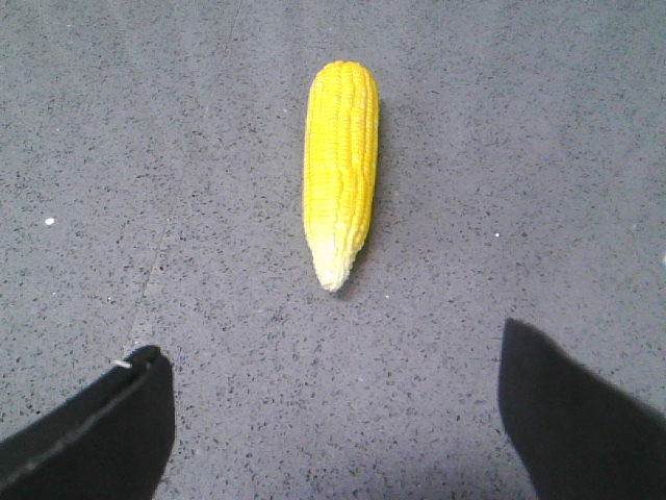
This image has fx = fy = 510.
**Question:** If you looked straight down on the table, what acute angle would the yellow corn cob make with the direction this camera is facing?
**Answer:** 3°

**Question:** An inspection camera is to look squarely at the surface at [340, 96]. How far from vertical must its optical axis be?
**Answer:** 4°

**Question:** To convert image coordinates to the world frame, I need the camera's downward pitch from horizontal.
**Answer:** 56°

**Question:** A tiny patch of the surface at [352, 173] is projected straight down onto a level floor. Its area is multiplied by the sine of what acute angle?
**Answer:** 69°

